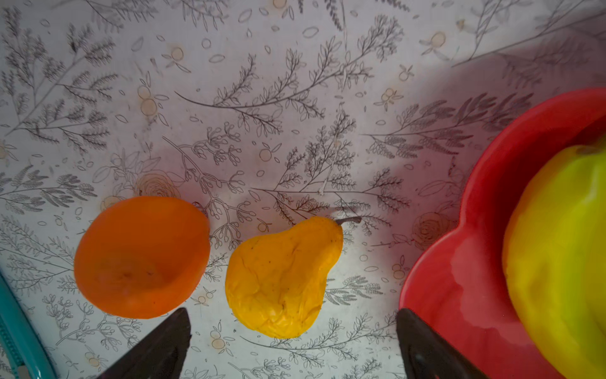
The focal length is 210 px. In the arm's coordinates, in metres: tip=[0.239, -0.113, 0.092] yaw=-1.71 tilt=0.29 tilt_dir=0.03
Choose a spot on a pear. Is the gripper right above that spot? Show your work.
Pear: at (282, 279)
Spot straight below the gripper: (300, 273)
Gap right in the picture ≈ -0.011 m
Gap up in the picture ≈ -0.002 m
Picture right, in the arm's axes = (cos(yaw), sin(yaw)) = (cos(-1.71), sin(-1.71)) = (-0.139, -0.990)
Picture up, in the arm's axes = (-sin(yaw), cos(yaw)) = (0.990, -0.139)
Move = gap right * picture right + gap up * picture up = -0.011 * (-0.139, -0.990) + (-0.002) * (0.990, -0.139) = (0.000, 0.011) m
New position = tip + move = (0.239, -0.113) + (0.000, 0.011) = (0.239, -0.102) m
Length of the move = sqrt(0.000^2 + 0.011^2) = 0.011 m
Lined up (within 0.02 m)? 0.011 < 0.02, so yes
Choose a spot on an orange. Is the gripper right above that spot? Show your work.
Orange: at (141, 255)
Spot straight below the gripper: (300, 273)
Gap right in the picture ≈ -0.091 m
Gap up in the picture ≈ 0.013 m
Picture right, in the arm's axes = (cos(yaw), sin(yaw)) = (cos(-1.71), sin(-1.71)) = (-0.139, -0.990)
Picture up, in the arm's axes = (-sin(yaw), cos(yaw)) = (0.990, -0.139)
Move = gap right * picture right + gap up * picture up = -0.091 * (-0.139, -0.990) + 0.013 * (0.990, -0.139) = (0.026, 0.088) m
New position = tip + move = (0.239, -0.113) + (0.026, 0.088) = (0.265, -0.025) m
Length of the move = sqrt(0.026^2 + 0.088^2) = 0.092 m
Lined up (within 0.02 m)? 0.092 >= 0.02, so no
